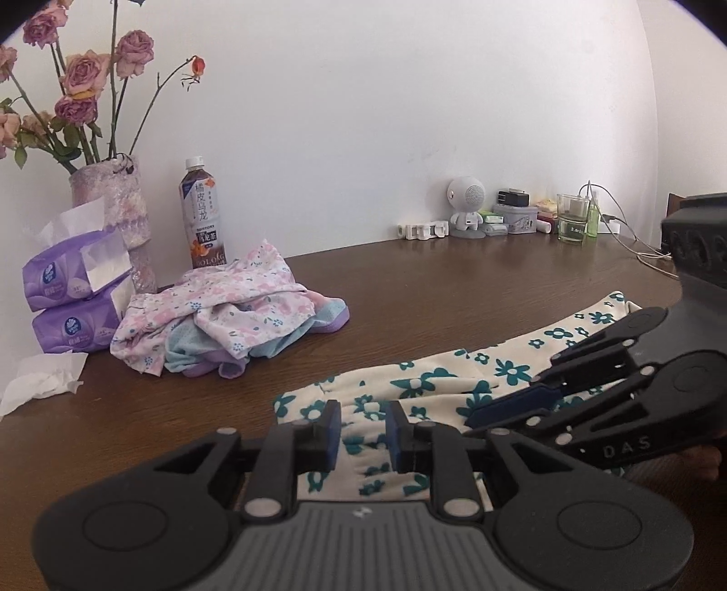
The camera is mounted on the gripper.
- Is the separation between the point at x=327, y=331 and the camera under 50 cm? (yes/no)
- Yes
- Would the point at x=495, y=182 be farther from the viewpoint than the point at x=235, y=147? (yes/no)
- Yes
- Let me know whether the point at x=159, y=563 is farther from the camera than 2 cm. (yes/no)
- Yes
